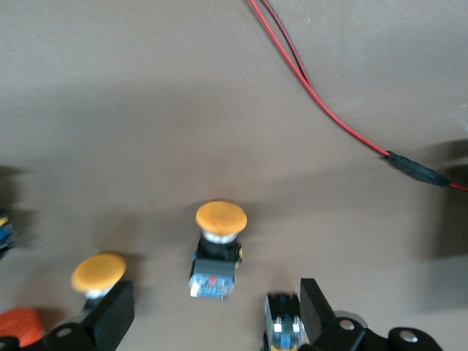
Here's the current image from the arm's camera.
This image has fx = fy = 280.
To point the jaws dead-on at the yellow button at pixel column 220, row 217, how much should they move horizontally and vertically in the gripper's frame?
0.002 m left and 0.029 m up
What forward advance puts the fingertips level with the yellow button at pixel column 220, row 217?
0.052 m
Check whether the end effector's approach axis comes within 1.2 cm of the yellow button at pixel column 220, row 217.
No
